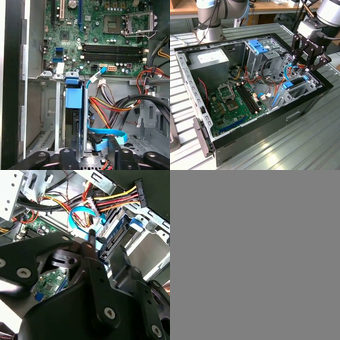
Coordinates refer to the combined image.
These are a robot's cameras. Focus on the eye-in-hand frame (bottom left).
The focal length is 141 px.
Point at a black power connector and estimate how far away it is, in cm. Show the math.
Pixel: (140, 193)
Edge pixels: (138, 180), (144, 207)
Span in the image = sqrt((144 - 138)^2 + (207 - 180)^2) = 28 px
Physical span: about 2.4 cm
Distance = focal length * physical span / span in the image = 141 * 2.4 / 28 = 12.1 cm
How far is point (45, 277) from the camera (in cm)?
40.8
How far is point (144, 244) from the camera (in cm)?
29.1
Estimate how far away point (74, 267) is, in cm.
11.2
